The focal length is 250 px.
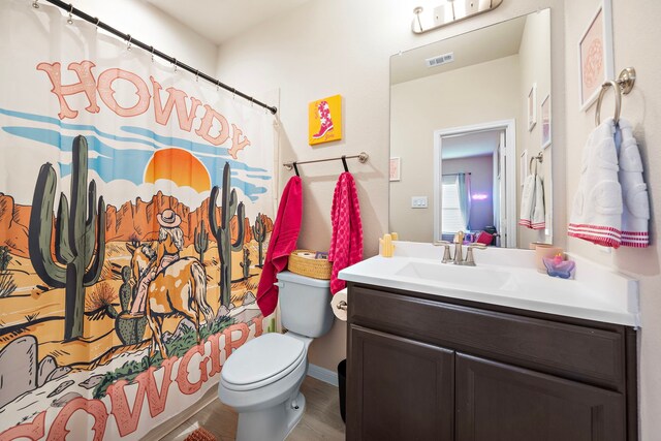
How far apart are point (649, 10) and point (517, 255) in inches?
35.7

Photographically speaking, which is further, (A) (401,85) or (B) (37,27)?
(A) (401,85)

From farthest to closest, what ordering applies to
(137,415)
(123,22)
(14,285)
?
(123,22)
(137,415)
(14,285)

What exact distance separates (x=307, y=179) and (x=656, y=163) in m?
1.54

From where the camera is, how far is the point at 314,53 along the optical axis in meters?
1.74

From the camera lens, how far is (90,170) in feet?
3.39

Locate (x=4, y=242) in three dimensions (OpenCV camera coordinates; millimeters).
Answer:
(-1136, 76, 857)

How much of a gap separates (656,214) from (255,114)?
1.93m

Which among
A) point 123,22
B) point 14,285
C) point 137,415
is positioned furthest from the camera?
point 123,22

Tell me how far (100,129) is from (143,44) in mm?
472

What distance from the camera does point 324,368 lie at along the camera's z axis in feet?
5.62

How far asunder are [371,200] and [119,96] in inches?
53.8

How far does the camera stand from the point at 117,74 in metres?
1.12

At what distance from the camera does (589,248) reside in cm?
90

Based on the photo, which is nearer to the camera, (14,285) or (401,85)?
(14,285)

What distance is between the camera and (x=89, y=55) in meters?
1.04

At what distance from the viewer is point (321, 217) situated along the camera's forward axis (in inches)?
68.7

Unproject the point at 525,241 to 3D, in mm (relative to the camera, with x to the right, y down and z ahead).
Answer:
(940, 100, 1187)

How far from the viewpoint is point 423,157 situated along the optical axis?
55.4 inches

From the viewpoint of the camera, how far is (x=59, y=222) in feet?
3.15

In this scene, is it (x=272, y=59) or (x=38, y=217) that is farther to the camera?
(x=272, y=59)

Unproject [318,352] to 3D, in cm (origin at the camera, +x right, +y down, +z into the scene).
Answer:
(-8, 94, 174)

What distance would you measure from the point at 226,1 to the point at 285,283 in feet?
6.69
